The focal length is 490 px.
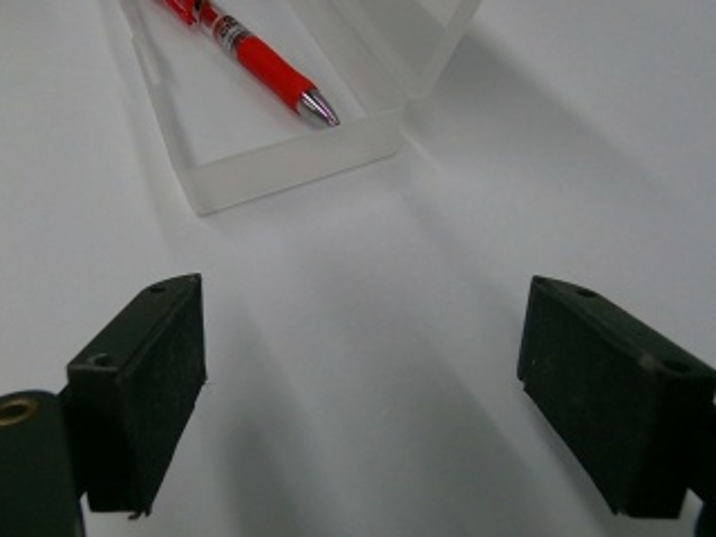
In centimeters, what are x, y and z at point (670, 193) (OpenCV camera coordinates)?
(9.3, -2.2, 15.3)

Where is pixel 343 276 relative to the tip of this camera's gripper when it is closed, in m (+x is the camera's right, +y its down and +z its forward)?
(-0.003, -0.004, 0.021)

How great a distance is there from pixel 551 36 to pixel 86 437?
208 mm

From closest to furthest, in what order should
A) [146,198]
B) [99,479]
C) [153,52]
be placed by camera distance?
1. [99,479]
2. [146,198]
3. [153,52]

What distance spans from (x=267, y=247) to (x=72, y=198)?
6.7 cm

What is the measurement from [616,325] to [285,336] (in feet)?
0.245

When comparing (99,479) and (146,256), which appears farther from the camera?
(146,256)

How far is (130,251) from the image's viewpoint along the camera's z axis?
5.36 inches

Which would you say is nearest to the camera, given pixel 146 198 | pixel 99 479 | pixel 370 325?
pixel 99 479

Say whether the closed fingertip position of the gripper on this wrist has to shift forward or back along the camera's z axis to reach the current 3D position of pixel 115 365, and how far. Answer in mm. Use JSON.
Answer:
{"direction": "back", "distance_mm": 53}

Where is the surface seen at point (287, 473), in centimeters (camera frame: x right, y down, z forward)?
(-1.6, 4.5, 10.6)

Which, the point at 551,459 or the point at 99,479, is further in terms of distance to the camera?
the point at 551,459

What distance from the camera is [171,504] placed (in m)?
0.101

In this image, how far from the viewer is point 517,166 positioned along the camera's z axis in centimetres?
15.8

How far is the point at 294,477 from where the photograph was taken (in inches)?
4.14

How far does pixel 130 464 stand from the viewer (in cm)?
6.2

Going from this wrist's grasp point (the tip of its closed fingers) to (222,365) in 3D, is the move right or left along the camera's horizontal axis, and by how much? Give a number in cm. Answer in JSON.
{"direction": "left", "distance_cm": 3.2}

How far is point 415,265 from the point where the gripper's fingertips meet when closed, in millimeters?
30

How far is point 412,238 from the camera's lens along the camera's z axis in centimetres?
14.1

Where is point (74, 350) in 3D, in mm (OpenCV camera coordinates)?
(-73, 21, 119)

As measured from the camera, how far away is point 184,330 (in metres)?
0.079

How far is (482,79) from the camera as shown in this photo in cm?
18.1

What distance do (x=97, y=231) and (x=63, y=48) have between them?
4.13 inches

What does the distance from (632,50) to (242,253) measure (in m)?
0.166

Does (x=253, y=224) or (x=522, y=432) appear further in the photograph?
(x=253, y=224)

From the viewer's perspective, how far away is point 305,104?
0.162 m

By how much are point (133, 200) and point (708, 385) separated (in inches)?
5.71
